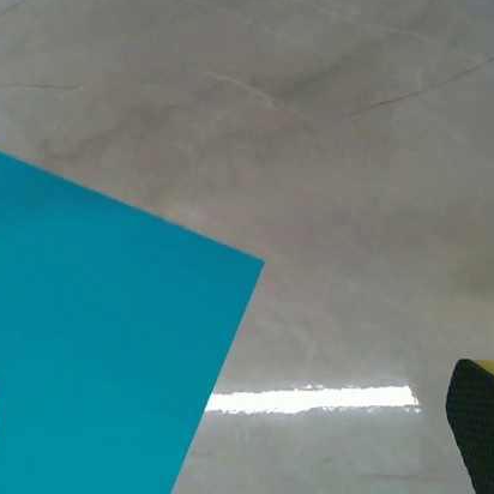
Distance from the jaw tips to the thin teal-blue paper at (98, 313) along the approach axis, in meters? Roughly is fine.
0.04 meters

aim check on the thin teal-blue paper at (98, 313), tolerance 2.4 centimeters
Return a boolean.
false

